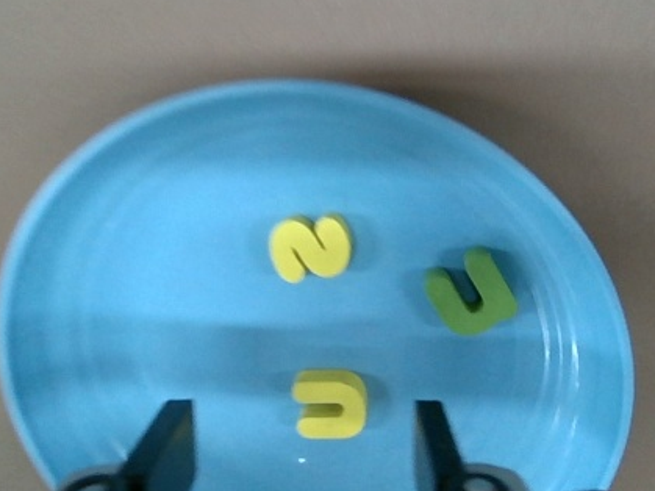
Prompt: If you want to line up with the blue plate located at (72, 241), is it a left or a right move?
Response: Left

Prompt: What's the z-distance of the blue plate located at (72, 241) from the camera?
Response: About 19.0 centimetres

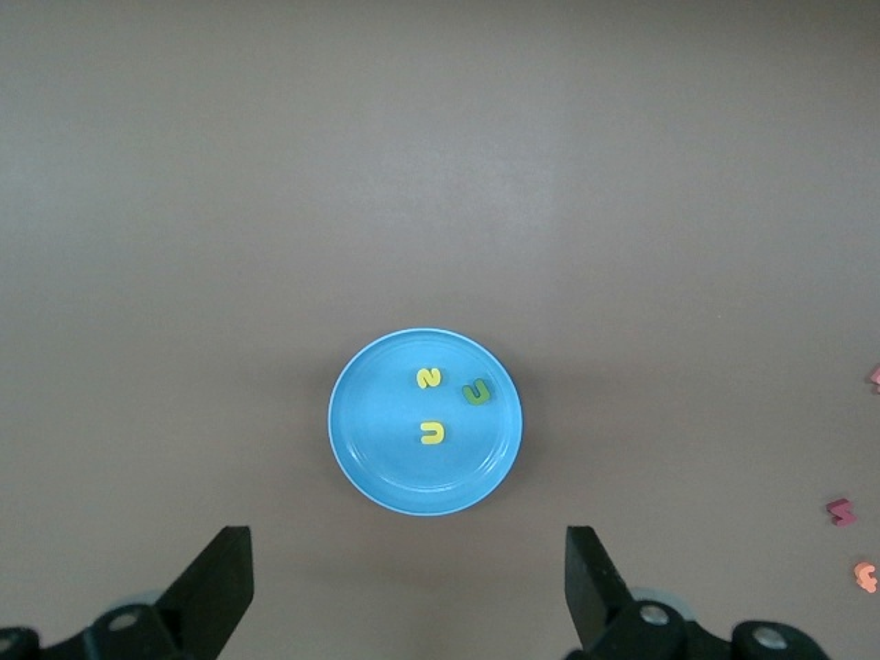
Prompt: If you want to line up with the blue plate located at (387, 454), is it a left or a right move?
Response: Left

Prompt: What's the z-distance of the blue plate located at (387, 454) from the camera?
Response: About 56.7 centimetres

